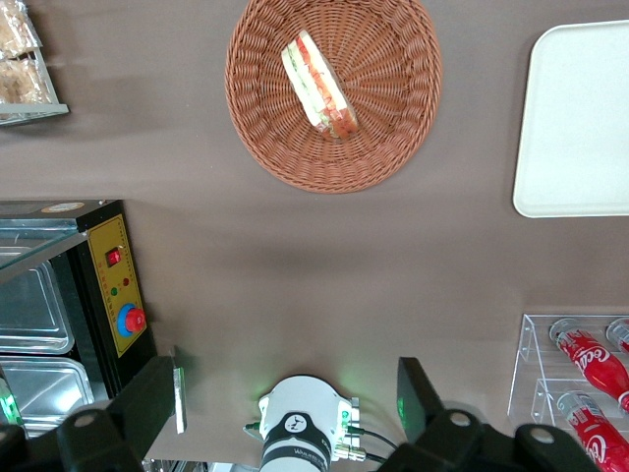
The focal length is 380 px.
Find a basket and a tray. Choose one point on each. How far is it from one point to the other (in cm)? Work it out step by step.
Basket: pixel (394, 128), depth ≈ 55.9 cm
Tray: pixel (581, 118), depth ≈ 54.4 cm
Difference across the image ≈ 26.6 cm
Depth difference = 55.9 − 54.4 = 1.5 cm
Total distance = √(difference across the image² + depth difference²) = √(26.6² + 1.5²) = 26.6 cm
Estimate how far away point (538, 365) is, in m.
0.69
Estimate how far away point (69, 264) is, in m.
0.56
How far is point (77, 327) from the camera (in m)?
0.61
